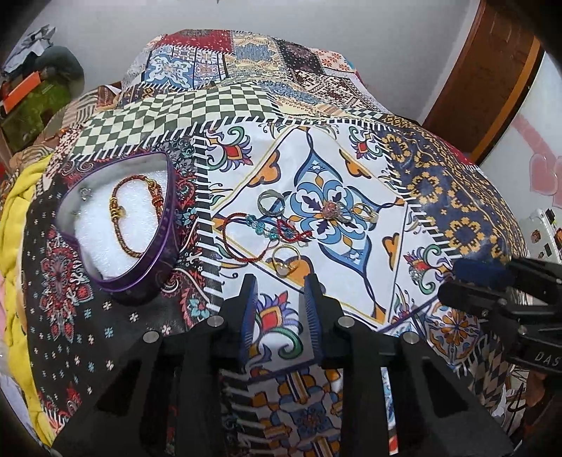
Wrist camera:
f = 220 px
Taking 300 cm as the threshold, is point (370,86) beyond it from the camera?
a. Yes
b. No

b

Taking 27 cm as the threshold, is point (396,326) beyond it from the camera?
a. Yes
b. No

b

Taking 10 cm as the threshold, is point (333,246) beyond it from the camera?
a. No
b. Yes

b

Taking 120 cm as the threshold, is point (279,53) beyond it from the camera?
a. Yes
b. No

b

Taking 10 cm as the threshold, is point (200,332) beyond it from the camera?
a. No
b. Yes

a

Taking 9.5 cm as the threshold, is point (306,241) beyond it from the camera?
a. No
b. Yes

b

